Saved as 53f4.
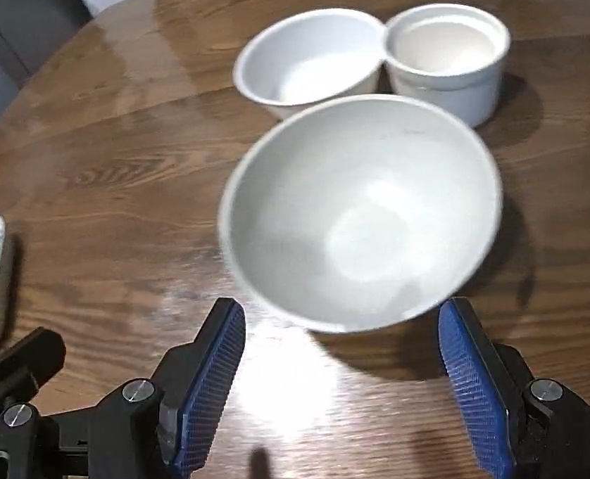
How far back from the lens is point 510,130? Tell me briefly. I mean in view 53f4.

I'd say 26.6 centimetres.

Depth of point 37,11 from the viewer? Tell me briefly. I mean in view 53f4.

Its depth is about 108.8 centimetres.

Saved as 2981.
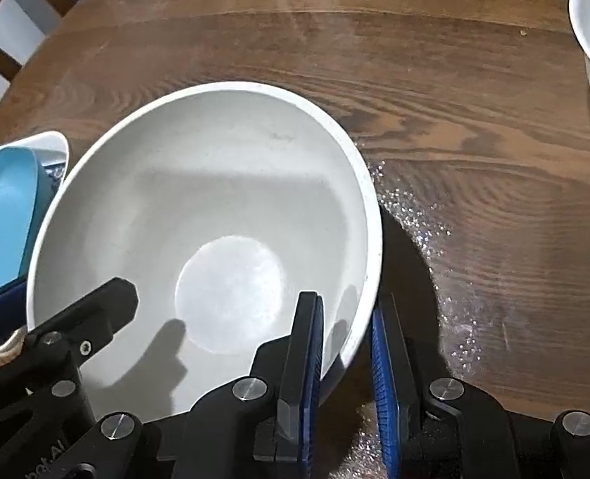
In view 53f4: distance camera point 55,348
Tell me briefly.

I'd say 14.2 centimetres.

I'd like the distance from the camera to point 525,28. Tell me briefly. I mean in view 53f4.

Looks like 31.1 centimetres.

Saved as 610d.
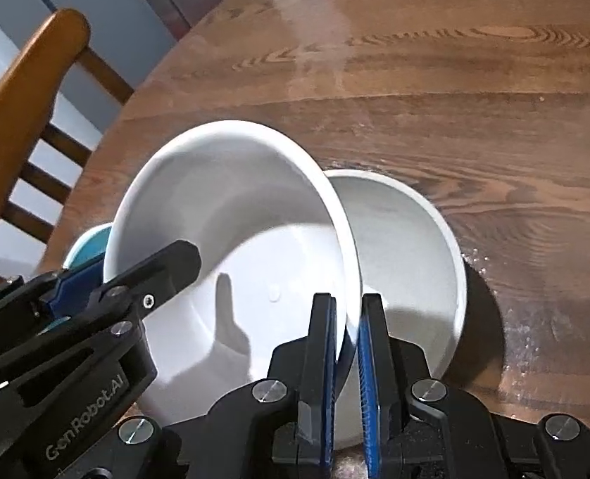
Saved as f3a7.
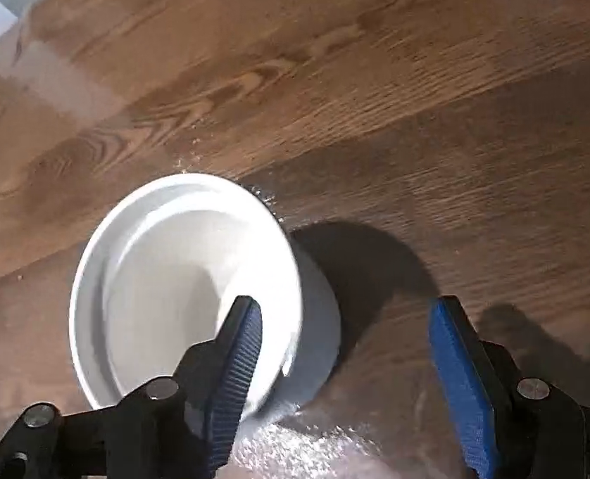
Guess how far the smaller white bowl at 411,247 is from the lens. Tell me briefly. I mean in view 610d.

Roughly 21.4 centimetres from the viewpoint.

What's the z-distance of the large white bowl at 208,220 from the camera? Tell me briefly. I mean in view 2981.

It's 19.4 centimetres away.

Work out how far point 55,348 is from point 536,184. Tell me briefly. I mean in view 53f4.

About 27.1 centimetres.

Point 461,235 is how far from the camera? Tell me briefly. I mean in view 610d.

I'd say 23.9 centimetres.

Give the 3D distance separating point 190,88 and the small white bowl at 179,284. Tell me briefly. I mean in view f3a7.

Estimated: 12.4 centimetres.

